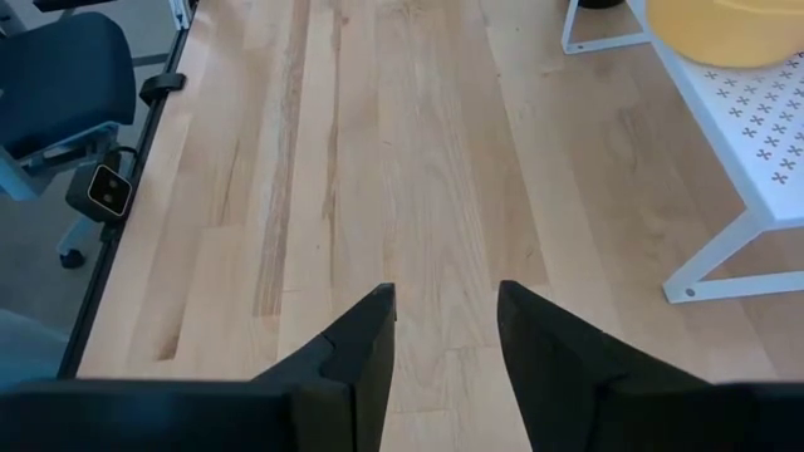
jaw tips to the yellow bowl seen at (733, 33) forward along the approach axis ... 153 millimeters
required lateral move for the yellow bowl seen at (733, 33) ... right
